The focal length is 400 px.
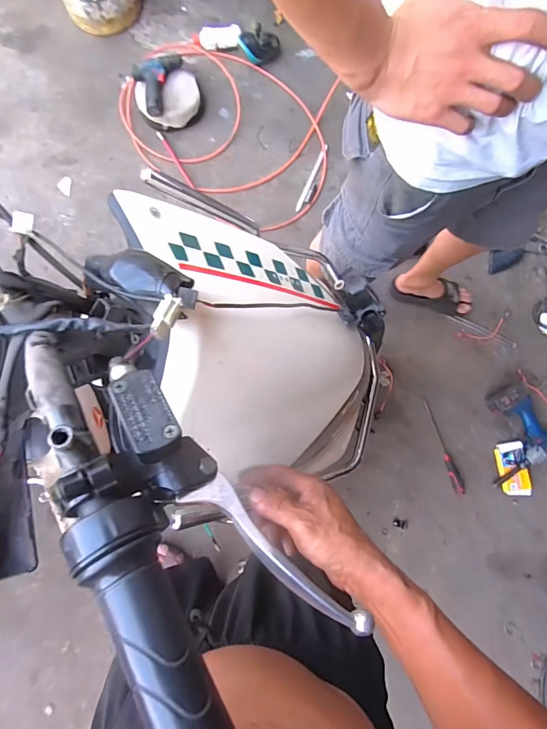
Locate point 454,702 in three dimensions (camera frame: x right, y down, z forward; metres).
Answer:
(0.133, 0.249, 0.293)

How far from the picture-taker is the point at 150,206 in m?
0.44

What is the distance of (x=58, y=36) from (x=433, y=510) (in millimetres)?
2158

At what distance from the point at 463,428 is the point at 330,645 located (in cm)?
99.1

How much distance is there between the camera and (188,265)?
0.42 metres

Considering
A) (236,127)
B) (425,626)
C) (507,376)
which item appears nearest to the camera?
(425,626)

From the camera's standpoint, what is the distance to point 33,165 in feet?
4.51

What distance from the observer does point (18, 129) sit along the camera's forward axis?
1370 millimetres

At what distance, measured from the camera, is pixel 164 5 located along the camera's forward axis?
5.302 feet

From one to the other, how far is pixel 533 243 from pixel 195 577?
148.2 cm

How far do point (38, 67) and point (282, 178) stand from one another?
1.00 meters

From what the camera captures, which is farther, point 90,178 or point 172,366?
point 90,178

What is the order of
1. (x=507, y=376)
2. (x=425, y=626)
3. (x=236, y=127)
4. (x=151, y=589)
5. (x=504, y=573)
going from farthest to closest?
1. (x=236, y=127)
2. (x=507, y=376)
3. (x=504, y=573)
4. (x=425, y=626)
5. (x=151, y=589)

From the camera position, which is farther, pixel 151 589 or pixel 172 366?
pixel 172 366

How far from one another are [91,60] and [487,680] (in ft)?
6.66

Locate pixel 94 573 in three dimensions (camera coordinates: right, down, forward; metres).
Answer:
(-0.086, 0.100, 0.191)

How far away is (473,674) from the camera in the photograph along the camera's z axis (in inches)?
11.44

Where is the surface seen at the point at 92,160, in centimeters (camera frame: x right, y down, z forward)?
(-64.4, -72.6, 141.8)

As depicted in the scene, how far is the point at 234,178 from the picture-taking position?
145.4 centimetres

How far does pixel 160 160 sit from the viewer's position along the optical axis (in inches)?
55.98

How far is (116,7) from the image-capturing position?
1.46 metres

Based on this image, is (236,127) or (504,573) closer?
(504,573)

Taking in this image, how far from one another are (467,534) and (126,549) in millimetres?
1235
